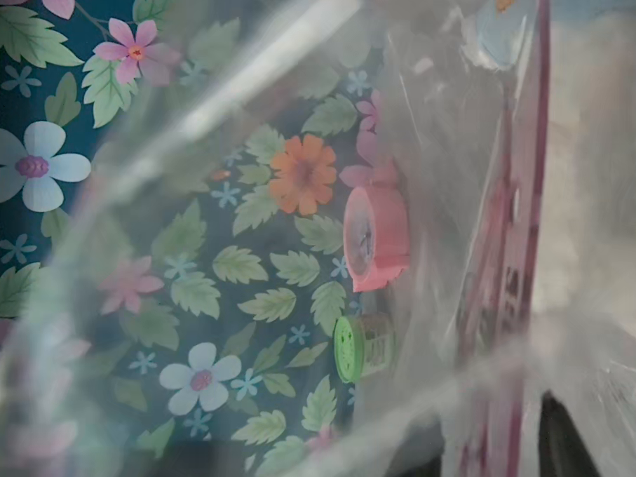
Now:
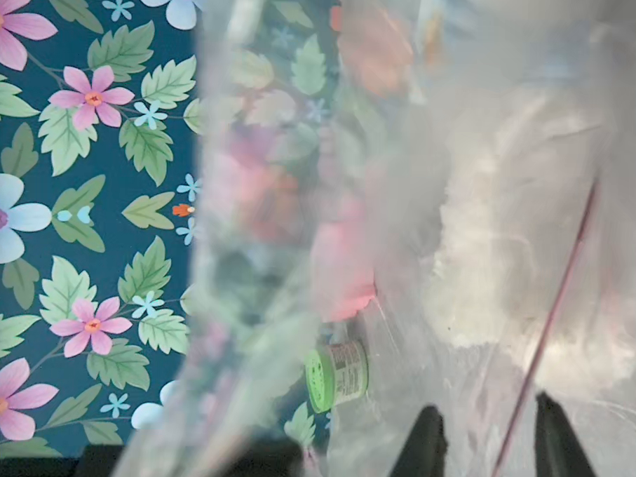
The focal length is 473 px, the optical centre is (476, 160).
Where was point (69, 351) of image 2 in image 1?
[104, 306]
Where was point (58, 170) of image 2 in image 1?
[99, 122]
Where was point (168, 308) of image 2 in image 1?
[200, 271]
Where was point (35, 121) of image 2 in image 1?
[79, 71]
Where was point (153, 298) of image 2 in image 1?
[186, 260]
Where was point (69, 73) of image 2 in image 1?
[113, 25]
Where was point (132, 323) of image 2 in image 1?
[164, 283]
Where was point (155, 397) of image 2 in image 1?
[183, 358]
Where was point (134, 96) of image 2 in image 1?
[179, 55]
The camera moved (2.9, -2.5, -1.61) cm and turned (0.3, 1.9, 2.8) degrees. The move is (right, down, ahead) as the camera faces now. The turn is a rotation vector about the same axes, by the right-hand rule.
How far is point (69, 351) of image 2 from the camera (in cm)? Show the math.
Same point in image 1: (104, 306)
Lens distortion: small, but non-square pixels can throw off triangulation
Estimated depth ~ 54.6 cm
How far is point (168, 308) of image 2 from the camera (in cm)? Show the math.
Same point in image 1: (200, 271)
Lens distortion: small, but non-square pixels can throw off triangulation
Estimated depth ~ 60.1 cm
